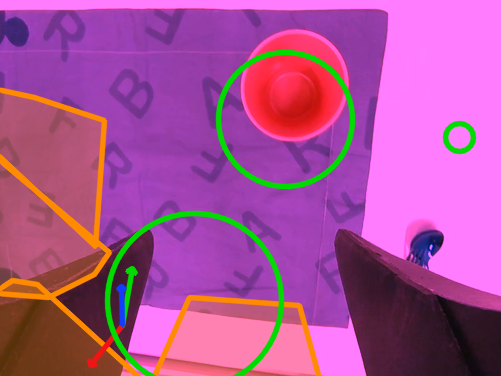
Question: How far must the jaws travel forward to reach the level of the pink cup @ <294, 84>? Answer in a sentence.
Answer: The pink cup @ <294, 84> is 0.253 metres ahead.

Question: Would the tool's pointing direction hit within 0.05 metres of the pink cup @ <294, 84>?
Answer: nope

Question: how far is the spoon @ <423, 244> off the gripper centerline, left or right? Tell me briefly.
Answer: 0.217 metres right or so.

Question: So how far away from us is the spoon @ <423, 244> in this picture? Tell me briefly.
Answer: Close to 0.375 metres.

